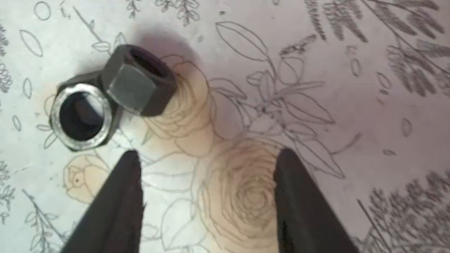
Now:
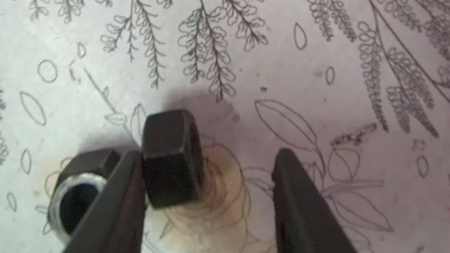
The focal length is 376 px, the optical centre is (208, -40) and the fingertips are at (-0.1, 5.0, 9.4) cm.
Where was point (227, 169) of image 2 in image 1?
[195, 81]
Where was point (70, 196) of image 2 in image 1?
[67, 104]
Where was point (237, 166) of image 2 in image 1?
[203, 78]
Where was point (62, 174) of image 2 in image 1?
[58, 95]
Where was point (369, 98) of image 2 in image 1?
[308, 14]
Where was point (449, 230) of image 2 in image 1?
[381, 118]
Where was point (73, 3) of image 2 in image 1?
out of view
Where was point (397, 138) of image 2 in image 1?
[334, 45]
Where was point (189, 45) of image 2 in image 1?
out of view
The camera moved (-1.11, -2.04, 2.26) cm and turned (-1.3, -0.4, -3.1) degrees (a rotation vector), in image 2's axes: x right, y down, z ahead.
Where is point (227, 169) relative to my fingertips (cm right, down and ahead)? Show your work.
Match in image 1: (195, 81)
Lens distortion: small
Without the rotation = (195, 81) rotated by (1.3, 0.4, 3.1) degrees = (191, 71)
Parallax in y = 71 − 169 = -98 px
Pixels from centre = 71 − (-40) = 111 px
Depth = (focal length × move down − pixels from centre × move ahead) ÷ parallax = (376 × (-2.04) − 111 × 2.26) ÷ (-98) = (-767.04 − 250.86) ÷ (-98) = -1017.9 ÷ (-98) = 10.4 cm
Right of the camera ≈ 0.5 cm
Down from the camera ≈ 5.4 cm
From the fingertips = (right, down, depth) − fingertips = (0.5, 5.4, 10.4) − (-0.1, 5.0, 9.4) = (0.6, 0.4, 1.0) cm
Between the fingers? maybe
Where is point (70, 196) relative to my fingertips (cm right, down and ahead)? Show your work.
Match in image 1: (67, 104)
Lens distortion: small
Without the rotation = (67, 104) rotated by (1.3, 0.4, 3.1) degrees = (64, 86)
Parallax in y = 86 − 196 = -110 px
Pixels from centre = 86 − (-40) = 126 px
Depth = (focal length × move down − pixels from centre × move ahead) ÷ parallax = (376 × (-2.04) − 126 × 2.26) ÷ (-110) = (-767.04 − 284.76) ÷ (-110) = -1051.8 ÷ (-110) = 9.6 cm
Right of the camera ≈ -3.5 cm
Down from the camera ≈ 5.6 cm
From the fingertips = (right, down, depth) − fingertips = (-3.5, 5.6, 9.6) − (-0.1, 5.0, 9.4) = (-3.4, 0.6, 0.2) cm
Between the fingers? maybe
